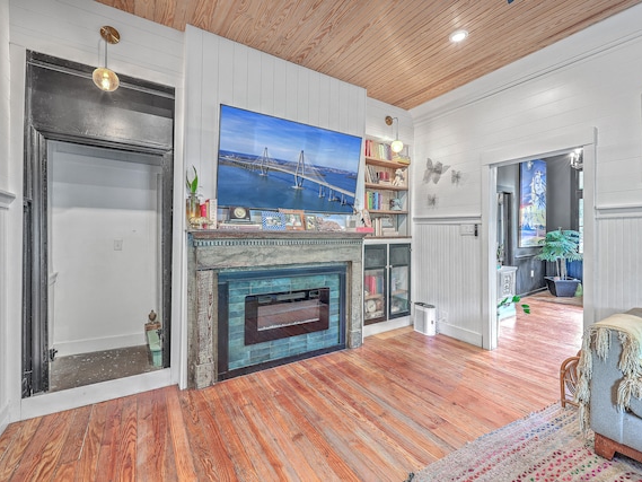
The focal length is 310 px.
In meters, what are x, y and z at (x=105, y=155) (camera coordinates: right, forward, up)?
(-2.08, 3.07, 0.83)

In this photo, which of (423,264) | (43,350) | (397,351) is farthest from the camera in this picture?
(423,264)

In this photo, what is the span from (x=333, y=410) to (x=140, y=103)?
2830mm

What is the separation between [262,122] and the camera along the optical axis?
2.96 metres

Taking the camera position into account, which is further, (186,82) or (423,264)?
(423,264)

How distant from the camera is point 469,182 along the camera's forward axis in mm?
3584

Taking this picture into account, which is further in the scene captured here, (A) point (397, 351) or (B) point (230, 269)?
(A) point (397, 351)

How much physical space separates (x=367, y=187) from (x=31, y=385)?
3681 mm

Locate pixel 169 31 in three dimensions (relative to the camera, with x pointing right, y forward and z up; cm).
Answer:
(-126, 264, 176)

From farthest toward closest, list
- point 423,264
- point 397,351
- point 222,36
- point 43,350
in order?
1. point 423,264
2. point 397,351
3. point 222,36
4. point 43,350

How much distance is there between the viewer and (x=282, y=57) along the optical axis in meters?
3.08

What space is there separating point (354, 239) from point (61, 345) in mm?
3008

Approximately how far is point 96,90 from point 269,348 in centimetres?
254

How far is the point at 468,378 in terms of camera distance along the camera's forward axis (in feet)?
8.88

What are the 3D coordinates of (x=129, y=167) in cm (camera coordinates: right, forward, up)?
(-195, 322, 74)

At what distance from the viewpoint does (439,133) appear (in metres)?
3.96

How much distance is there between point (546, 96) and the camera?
115 inches

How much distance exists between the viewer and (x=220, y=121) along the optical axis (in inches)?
110

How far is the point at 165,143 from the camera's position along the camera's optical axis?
2656 millimetres

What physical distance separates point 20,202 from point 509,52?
13.8ft

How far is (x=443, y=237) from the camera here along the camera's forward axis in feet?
12.7

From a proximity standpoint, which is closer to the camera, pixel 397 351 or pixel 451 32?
pixel 451 32

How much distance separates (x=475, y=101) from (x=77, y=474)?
4566 millimetres
